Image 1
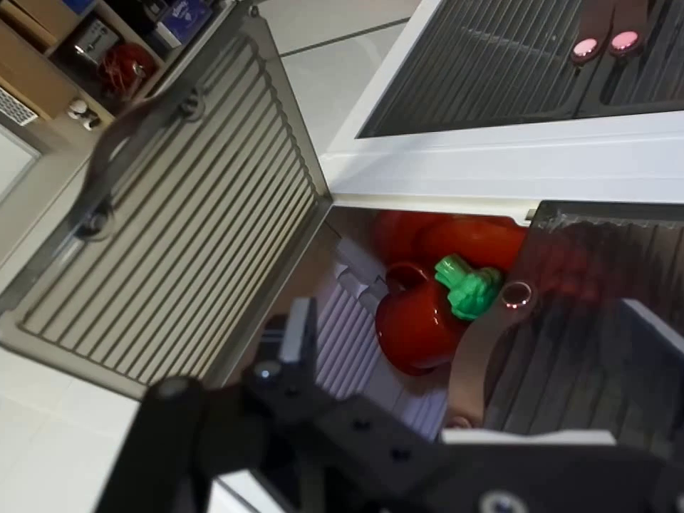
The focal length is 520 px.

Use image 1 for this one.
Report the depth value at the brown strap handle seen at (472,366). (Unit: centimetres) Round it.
25
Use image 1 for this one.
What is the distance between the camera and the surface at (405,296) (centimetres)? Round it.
52
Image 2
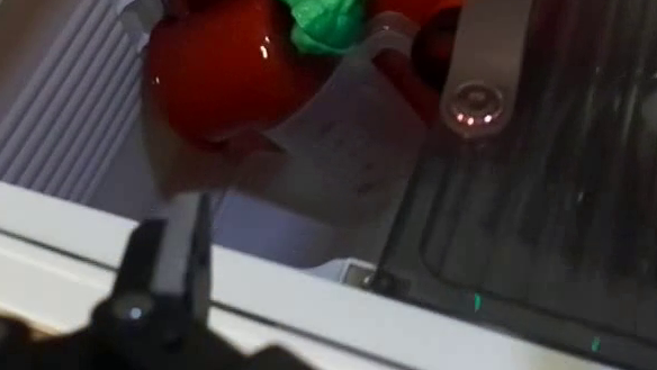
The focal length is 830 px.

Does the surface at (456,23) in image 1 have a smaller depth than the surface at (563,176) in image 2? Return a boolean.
false
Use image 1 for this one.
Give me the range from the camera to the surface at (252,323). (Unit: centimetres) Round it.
42
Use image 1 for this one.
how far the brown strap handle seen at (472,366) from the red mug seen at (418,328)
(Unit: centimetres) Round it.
25
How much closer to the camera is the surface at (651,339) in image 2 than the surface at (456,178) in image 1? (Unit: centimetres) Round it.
14
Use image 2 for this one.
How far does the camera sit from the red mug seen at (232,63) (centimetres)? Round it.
48
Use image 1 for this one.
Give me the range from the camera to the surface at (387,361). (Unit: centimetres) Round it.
59
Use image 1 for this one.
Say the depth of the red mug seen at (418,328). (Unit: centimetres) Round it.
50
